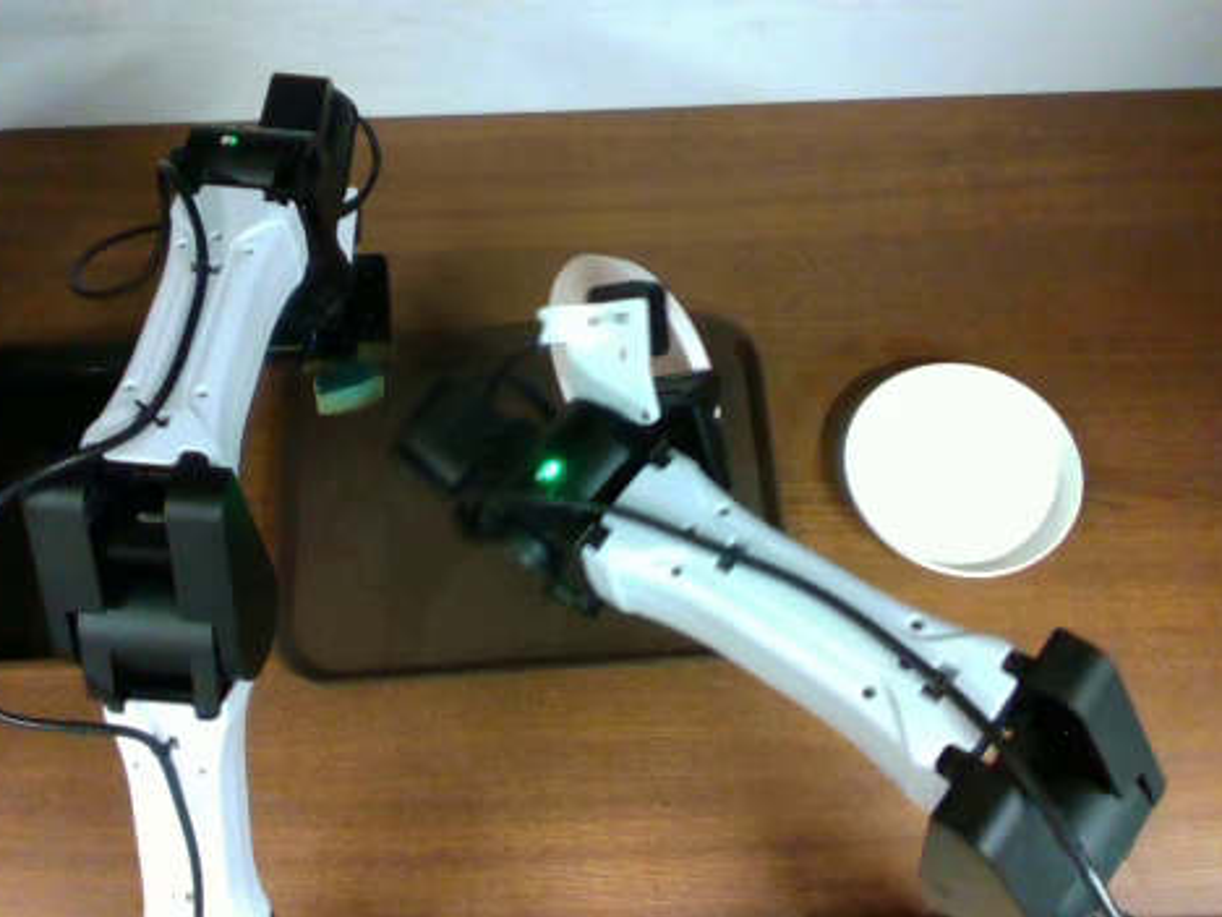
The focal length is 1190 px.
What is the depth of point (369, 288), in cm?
82.8
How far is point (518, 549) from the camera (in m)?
0.540
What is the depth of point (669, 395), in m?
0.675
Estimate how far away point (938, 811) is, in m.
0.428
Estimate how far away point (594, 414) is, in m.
0.553
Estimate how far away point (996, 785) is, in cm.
42.9
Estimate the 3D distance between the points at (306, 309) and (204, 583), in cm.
28.1
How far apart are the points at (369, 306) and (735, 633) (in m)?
0.424
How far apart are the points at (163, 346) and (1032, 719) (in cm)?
43.2
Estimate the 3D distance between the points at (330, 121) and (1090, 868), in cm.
58.7
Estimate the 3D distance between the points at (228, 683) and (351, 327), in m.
0.310
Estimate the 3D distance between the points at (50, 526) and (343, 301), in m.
0.309
